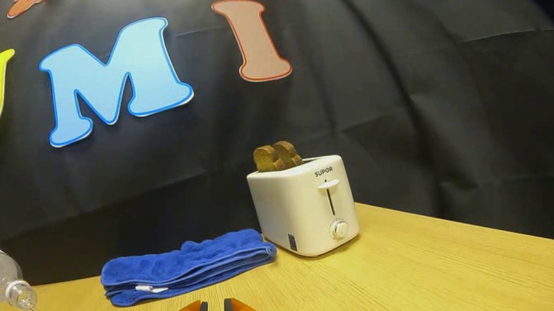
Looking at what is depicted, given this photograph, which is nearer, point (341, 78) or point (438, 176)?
point (438, 176)

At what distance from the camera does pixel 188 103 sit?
598mm

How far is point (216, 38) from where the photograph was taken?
65.8cm

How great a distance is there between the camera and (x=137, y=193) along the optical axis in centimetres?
53.1

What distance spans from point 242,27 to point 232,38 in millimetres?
62

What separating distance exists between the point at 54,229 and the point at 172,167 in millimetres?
354

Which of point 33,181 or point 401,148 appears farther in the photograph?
point 401,148

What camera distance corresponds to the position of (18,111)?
43.0cm

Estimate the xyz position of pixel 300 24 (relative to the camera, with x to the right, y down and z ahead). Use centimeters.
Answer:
(10.3, -48.2, 76.5)

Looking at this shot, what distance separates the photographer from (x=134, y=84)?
0.556 metres

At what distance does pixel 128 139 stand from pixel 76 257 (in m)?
0.366

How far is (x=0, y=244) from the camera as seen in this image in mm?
360

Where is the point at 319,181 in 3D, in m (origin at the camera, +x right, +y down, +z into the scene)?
(0.065, 0.044, 0.401)

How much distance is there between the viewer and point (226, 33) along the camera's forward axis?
673 mm

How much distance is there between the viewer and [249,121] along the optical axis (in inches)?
25.88

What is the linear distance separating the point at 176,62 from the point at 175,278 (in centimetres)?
56.7

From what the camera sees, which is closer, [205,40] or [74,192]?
[74,192]

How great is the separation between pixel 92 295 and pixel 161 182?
32.8cm

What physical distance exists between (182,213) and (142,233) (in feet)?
0.369

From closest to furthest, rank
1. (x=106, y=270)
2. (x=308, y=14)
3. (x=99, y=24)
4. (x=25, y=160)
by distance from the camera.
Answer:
(x=106, y=270) < (x=25, y=160) < (x=99, y=24) < (x=308, y=14)

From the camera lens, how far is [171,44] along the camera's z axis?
608 millimetres

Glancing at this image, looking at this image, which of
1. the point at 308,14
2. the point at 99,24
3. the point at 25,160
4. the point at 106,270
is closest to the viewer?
the point at 106,270

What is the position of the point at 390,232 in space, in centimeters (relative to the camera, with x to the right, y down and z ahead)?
(20.8, 14.3, 42.4)
